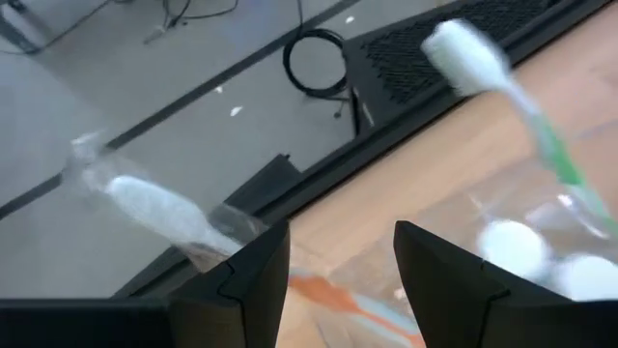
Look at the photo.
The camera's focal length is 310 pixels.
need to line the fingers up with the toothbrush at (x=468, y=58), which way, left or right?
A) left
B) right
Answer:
B)
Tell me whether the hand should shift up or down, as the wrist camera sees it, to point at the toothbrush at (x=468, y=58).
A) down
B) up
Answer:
B)
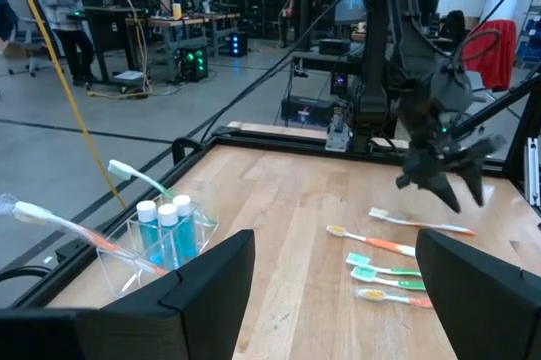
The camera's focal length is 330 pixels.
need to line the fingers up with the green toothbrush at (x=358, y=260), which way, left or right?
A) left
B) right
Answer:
B)
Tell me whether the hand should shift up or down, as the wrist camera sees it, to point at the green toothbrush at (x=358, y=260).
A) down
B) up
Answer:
A)
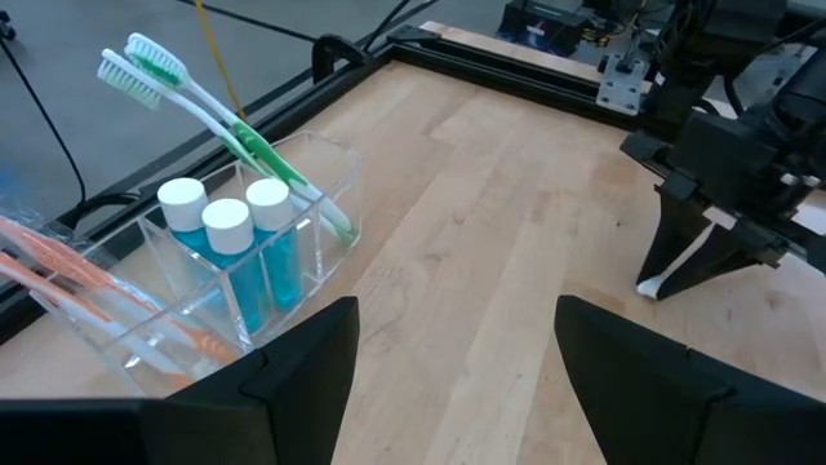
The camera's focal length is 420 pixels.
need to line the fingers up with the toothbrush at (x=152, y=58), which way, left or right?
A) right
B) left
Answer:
B)
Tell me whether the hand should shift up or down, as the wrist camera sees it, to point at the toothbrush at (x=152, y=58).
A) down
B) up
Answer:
B)
